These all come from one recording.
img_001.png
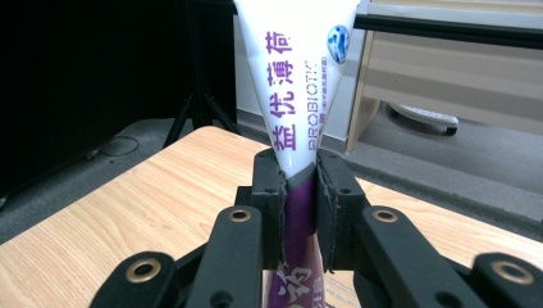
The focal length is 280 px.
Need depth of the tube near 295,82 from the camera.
Roughly 8.3 centimeters.
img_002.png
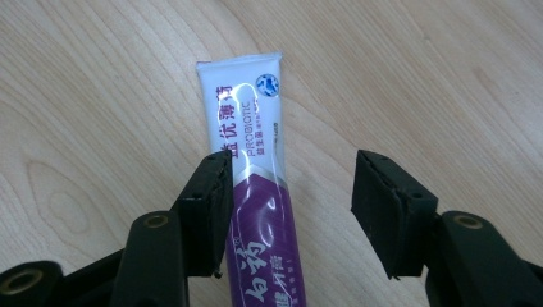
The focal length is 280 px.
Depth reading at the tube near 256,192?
The tube near 256,192 sits about 12.5 centimeters away.
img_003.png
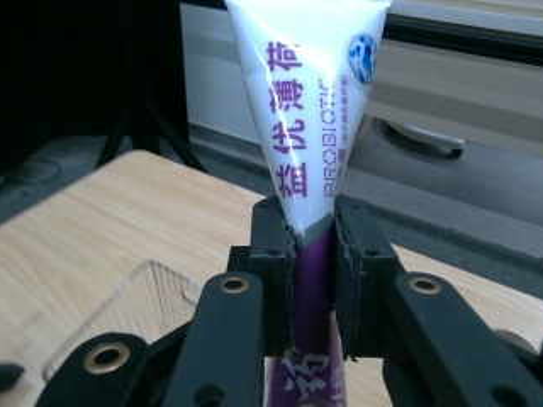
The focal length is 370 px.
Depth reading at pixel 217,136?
It's roughly 167.4 centimeters from the lens.
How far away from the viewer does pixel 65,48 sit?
It's about 135.8 centimeters away.
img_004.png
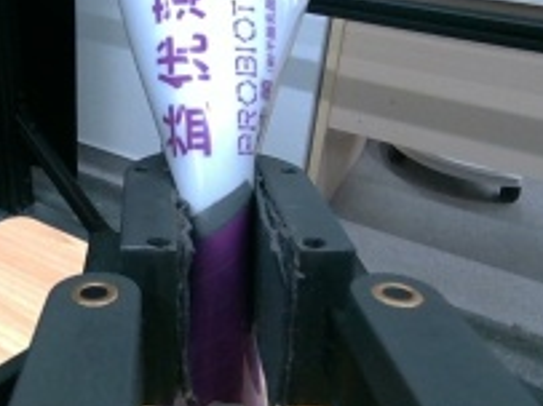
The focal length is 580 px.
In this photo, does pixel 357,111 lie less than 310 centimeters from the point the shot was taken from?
Yes.
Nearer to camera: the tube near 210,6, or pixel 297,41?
The tube near 210,6.
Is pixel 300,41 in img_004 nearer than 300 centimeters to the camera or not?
Yes.
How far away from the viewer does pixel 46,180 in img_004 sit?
Around 149.0 centimeters.
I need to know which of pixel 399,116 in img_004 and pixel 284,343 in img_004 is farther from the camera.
Pixel 399,116 in img_004 sits farther back.
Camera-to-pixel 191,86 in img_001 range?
I'd say 131.9 centimeters.
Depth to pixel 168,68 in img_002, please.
The camera is 15.2 centimeters from pixel 168,68 in img_002.
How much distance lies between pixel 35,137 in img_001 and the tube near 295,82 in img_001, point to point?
Just about 139.2 centimeters.
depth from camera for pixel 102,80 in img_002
Maybe 14.8 centimeters.
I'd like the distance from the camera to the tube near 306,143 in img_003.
Its depth is about 8.5 centimeters.
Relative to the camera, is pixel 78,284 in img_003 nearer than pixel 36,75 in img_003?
Yes.
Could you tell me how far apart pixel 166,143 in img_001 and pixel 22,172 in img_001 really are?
Straight line: 56.1 centimeters.
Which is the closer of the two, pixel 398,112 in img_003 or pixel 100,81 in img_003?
Looks like pixel 398,112 in img_003.
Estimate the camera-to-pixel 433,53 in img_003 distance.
About 113.2 centimeters.
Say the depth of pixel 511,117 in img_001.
Around 103.1 centimeters.
